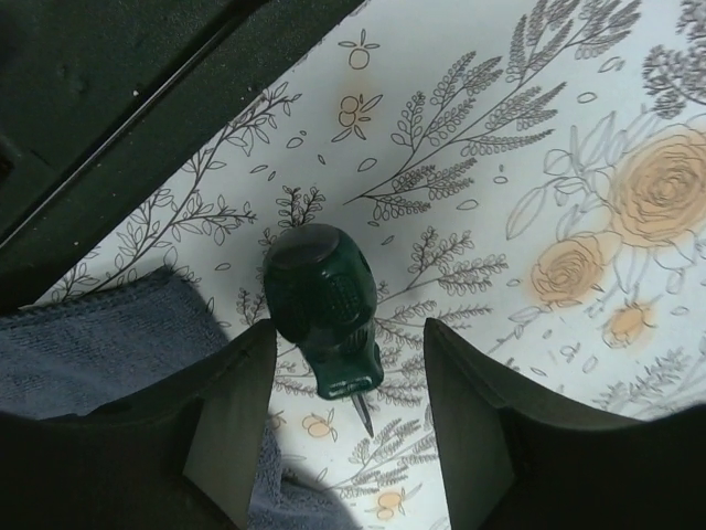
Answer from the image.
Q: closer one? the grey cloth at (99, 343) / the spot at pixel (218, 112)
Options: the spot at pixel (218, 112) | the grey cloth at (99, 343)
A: the spot at pixel (218, 112)
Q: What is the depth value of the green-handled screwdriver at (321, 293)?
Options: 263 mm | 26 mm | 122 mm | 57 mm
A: 122 mm
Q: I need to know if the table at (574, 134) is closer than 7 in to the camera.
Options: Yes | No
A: Yes
